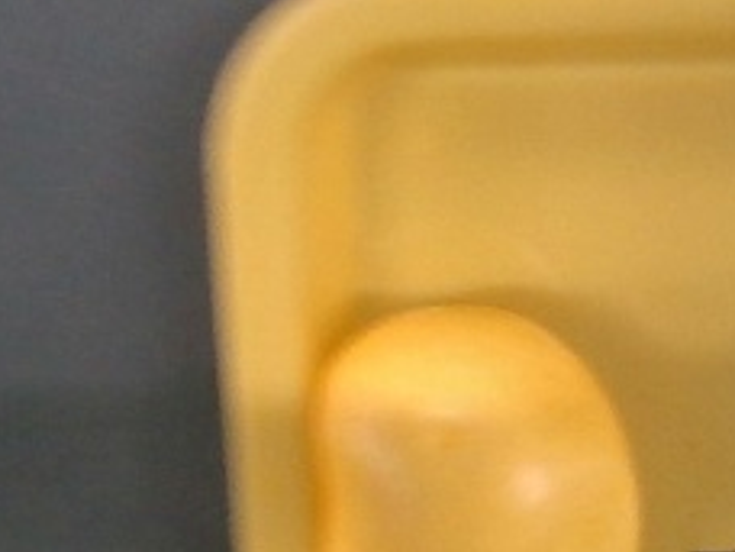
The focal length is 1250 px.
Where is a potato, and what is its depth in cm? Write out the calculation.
Position in the image: (475, 527)
Endpoints: (314, 544), (640, 531)
Span in pixels = sqrt((640 - 314)**2 + (544 - 531)**2) = 326 px
Real span ~ 6.3 cm
Distance = focal length * real span / span in pixels = 1250 * 6.3 / 326 = 24.2 cm
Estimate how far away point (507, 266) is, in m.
0.26
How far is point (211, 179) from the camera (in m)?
0.26
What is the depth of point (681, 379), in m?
0.27
